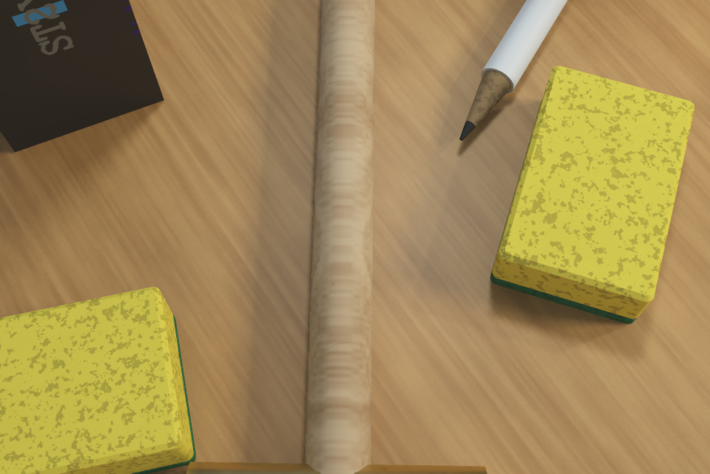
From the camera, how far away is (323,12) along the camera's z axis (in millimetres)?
431

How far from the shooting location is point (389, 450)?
0.370m

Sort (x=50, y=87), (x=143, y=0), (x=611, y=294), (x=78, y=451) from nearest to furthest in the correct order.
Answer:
(x=78, y=451) < (x=611, y=294) < (x=50, y=87) < (x=143, y=0)

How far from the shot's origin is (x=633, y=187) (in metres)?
0.382

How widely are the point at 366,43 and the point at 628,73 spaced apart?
4.92 inches

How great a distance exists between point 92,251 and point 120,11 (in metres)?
0.103

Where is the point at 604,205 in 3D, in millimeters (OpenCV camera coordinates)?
(101, -13, 379)

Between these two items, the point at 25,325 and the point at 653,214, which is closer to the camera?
the point at 25,325

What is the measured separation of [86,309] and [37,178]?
0.091 metres

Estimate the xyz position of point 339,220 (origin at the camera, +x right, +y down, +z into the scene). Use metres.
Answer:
(-0.006, -0.007, 0.382)

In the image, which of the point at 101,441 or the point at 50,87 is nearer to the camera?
the point at 101,441

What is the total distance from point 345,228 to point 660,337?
0.452 ft

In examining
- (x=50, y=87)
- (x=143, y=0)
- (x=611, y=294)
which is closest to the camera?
(x=611, y=294)

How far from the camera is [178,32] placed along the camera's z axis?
0.449m

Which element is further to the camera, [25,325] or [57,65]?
[57,65]

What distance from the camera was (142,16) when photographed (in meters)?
0.453

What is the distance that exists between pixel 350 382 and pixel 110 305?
9.6 cm

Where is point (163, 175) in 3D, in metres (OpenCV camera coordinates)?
(-0.086, -0.027, 0.419)

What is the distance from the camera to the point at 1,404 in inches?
13.45

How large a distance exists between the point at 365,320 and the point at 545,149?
0.103m

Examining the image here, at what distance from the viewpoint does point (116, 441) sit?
1.103 ft

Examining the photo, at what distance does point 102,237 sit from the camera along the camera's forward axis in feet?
1.335

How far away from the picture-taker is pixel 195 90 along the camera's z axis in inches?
17.19
